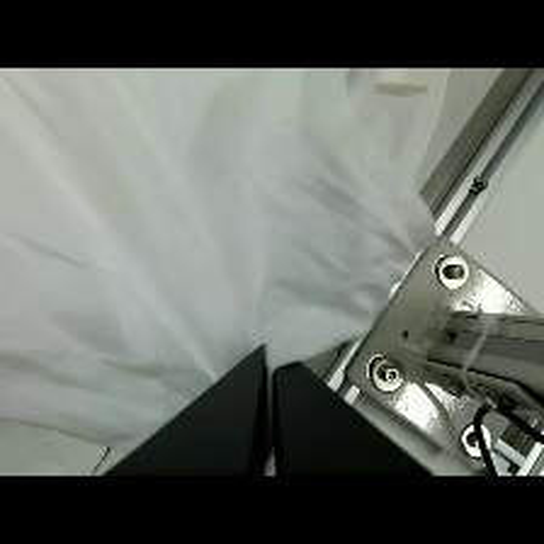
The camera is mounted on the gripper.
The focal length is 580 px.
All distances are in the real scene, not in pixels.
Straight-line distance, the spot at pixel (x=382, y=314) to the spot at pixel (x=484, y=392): 7.4cm.
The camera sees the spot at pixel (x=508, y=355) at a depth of 27.0cm.
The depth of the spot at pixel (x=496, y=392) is 27.7cm.
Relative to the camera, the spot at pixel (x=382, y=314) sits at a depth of 33.8cm.
